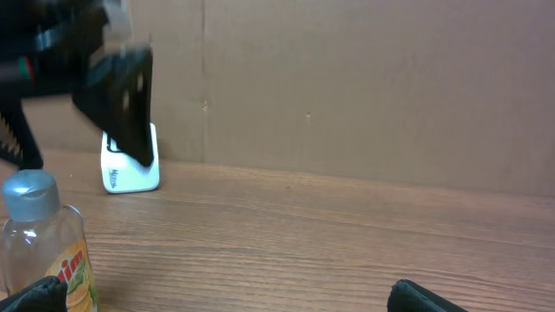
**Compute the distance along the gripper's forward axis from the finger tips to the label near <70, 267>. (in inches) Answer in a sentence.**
The remaining forward travel before the fingers are even with the label near <70, 267> is 4in.

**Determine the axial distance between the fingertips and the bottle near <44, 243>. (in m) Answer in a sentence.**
The remaining forward travel before the fingers are even with the bottle near <44, 243> is 0.10m.

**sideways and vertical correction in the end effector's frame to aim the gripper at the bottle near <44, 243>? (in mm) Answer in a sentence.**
To center the bottle near <44, 243> on the tool axis, the gripper moves 129mm left and 58mm down.

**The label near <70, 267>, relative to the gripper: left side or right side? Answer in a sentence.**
In this image, the label near <70, 267> sits on the gripper's left.

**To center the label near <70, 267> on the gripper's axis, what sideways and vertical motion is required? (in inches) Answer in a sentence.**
The sideways and vertical offset from the gripper's axis to the label near <70, 267> is 5in left and 3in down.

